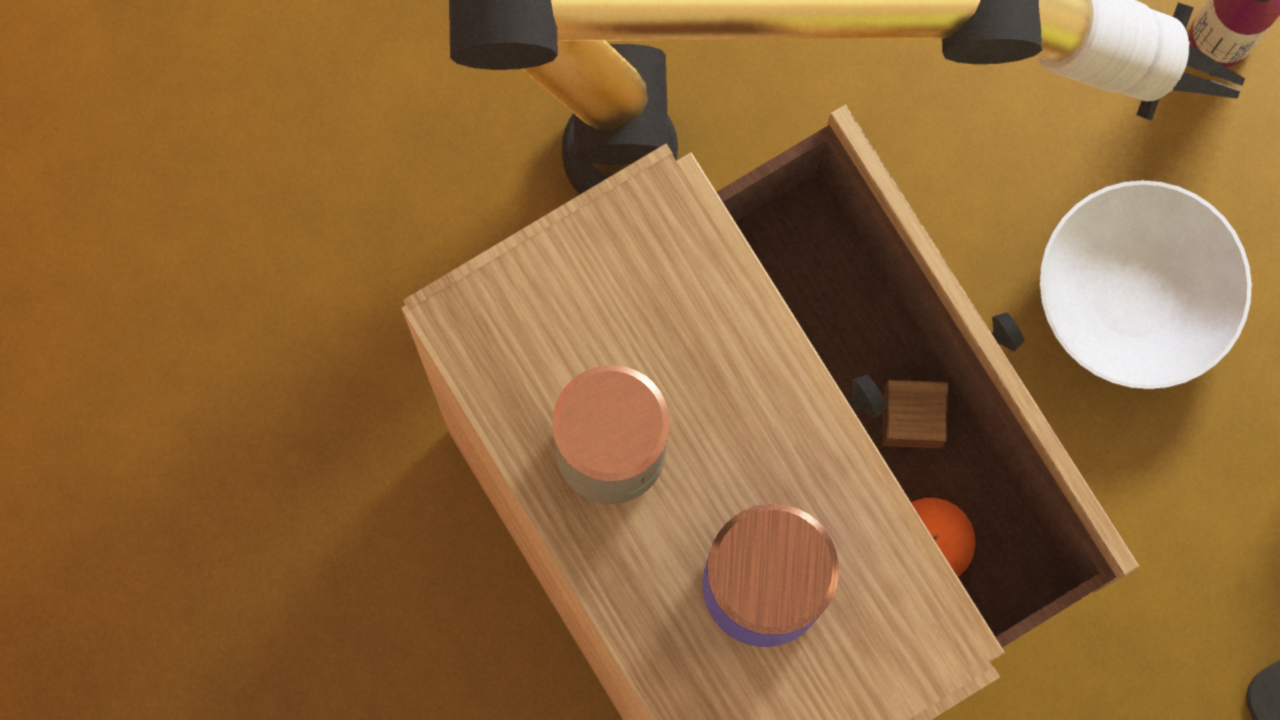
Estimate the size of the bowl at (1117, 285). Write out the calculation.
Real size ≈ 16.2 cm
Edges: (1040, 285), (1250, 285)
Apparent size = 1250 − 1040 = 210 px
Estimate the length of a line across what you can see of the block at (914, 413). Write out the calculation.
Real size ≈ 4.4 cm
Edges: (913, 446), (916, 381)
Apparent size = √((916 − 913)² + (446 − 381)²) = 65 px
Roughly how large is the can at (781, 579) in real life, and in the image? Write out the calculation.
Real size ≈ 7.2 cm
Edges: (709, 555), (832, 596)
Apparent size = √((832 − 709)² + (596 − 555)²) = 130 px
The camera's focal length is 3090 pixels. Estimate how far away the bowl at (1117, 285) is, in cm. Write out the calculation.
Distance from the camera = focal length × real size ÷ apparent size = 3090 × 16.2 ÷ 210 = 238.4 cm
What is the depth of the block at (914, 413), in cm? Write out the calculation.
Distance from the camera = focal length × real size ÷ apparent size = 3090 × 4.4 ÷ 65 = 209.2 cm
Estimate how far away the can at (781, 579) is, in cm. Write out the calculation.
Distance from the camera = focal length × real size ÷ apparent size = 3090 × 7.2 ÷ 130 = 171.1 cm
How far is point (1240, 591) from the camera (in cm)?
241.0
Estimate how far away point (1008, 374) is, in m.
2.016
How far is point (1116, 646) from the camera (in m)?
2.402
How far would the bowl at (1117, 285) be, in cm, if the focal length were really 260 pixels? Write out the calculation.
Distance from the camera = focal length × real size ÷ apparent size = 260 × 16.2 ÷ 210 = 20.1 cm
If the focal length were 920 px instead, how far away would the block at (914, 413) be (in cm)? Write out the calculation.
Distance from the camera = focal length × real size ÷ apparent size = 920 × 4.4 ÷ 65 = 62.3 cm
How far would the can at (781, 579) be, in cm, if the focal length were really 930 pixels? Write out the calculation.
Distance from the camera = focal length × real size ÷ apparent size = 930 × 7.2 ÷ 130 = 51.5 cm
